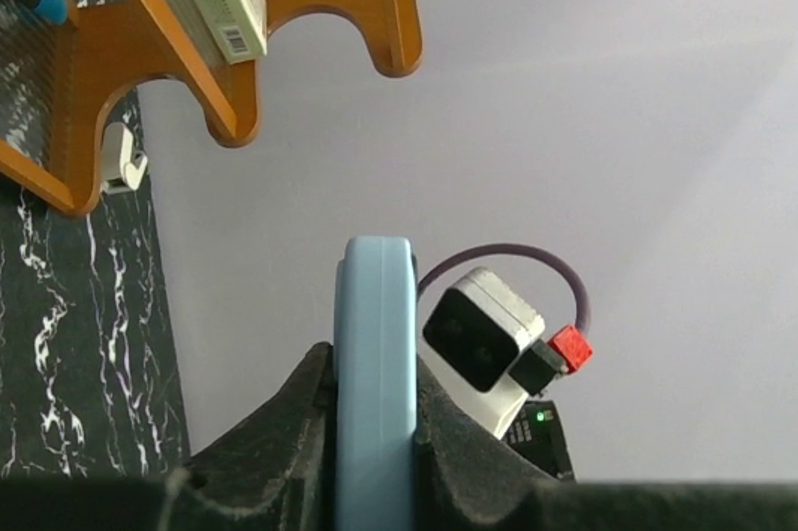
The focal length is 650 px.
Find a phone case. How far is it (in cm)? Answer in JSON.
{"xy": [373, 322], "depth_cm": 10.6}
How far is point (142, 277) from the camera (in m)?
0.67
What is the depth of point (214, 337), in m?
0.76
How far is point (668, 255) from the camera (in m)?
0.70
